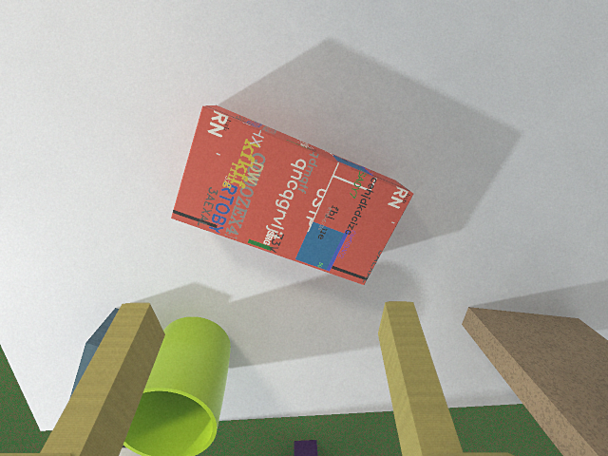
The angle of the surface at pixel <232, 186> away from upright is 90 deg.
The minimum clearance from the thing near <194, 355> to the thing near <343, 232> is 10 cm.
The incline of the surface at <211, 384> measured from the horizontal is 89 deg.
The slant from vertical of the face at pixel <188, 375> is 1 deg.
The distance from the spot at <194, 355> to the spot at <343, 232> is 14 cm.
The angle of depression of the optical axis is 68 deg.
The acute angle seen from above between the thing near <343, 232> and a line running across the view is 22 deg.
